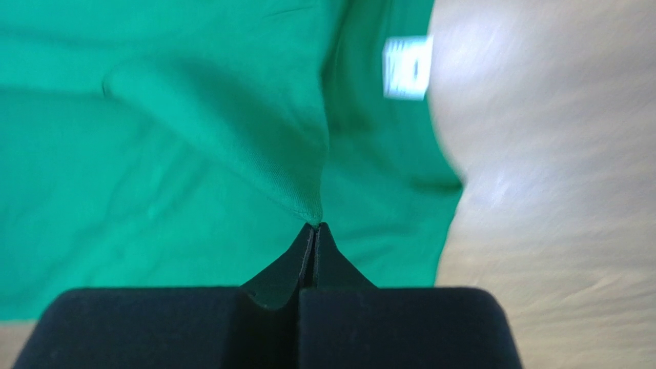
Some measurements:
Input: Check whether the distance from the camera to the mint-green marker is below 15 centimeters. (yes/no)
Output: no mint-green marker visible
